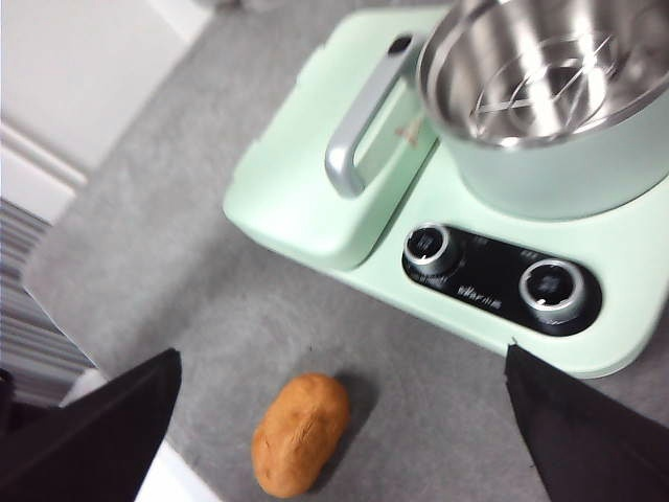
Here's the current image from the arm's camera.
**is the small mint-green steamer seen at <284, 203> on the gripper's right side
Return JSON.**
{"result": false}

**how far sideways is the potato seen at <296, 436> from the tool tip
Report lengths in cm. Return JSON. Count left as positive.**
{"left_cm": 3.4}

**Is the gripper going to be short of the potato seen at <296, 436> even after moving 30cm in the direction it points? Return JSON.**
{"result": false}

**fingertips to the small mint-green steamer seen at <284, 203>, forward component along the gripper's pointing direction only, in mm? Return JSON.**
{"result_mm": 276}

